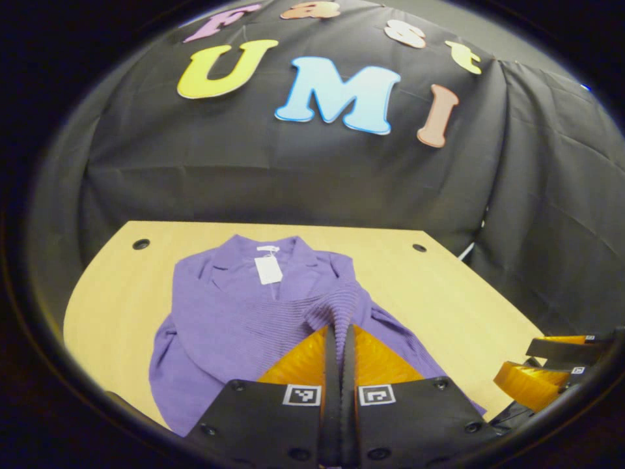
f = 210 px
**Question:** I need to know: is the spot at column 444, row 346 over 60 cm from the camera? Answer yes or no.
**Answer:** No

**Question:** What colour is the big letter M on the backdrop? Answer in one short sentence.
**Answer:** The big letter M is light blue.

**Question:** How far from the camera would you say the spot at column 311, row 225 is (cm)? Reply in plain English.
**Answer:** The scene depth at the spot at column 311, row 225 is 78.8 cm.

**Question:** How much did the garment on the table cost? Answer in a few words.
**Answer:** Can't tell from the photo.

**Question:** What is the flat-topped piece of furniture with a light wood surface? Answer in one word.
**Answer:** Table

